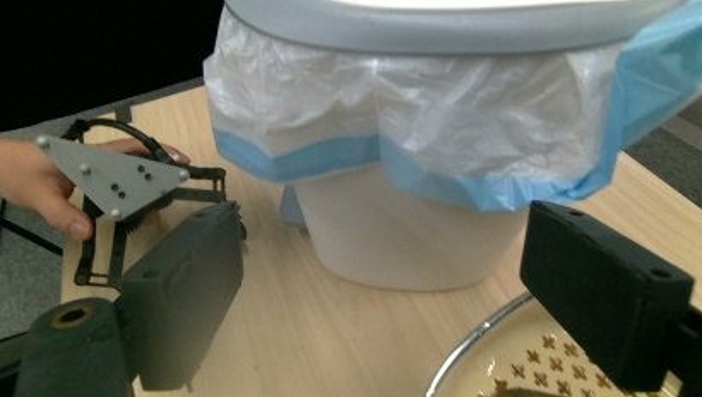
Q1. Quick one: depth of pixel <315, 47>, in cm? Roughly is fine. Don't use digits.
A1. Fourteen centimetres

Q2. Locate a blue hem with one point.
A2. <432, 177>

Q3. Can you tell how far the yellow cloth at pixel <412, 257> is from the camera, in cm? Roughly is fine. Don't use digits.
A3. Not found

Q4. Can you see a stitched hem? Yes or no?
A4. No

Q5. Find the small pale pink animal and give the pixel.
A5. Can't see any small pale pink animal

